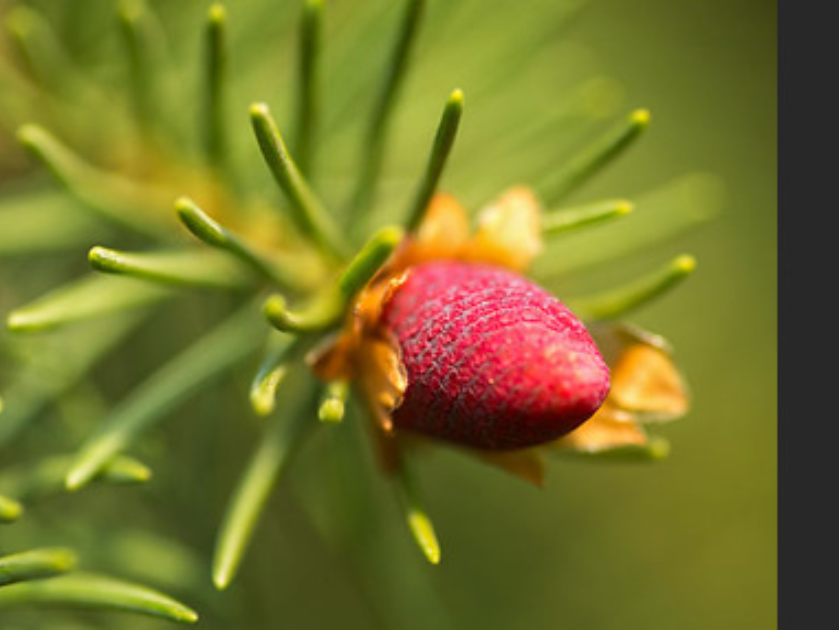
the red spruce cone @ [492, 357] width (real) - 10 millimetres.
